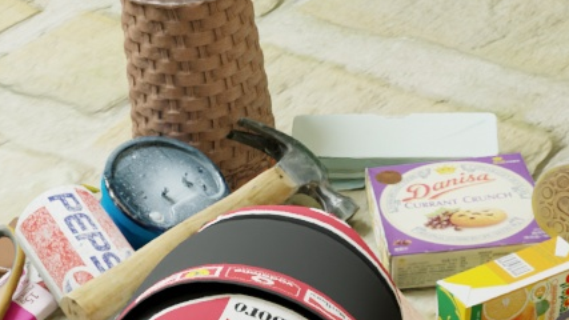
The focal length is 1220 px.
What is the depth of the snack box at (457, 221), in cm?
108.5
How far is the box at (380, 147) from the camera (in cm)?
118.1
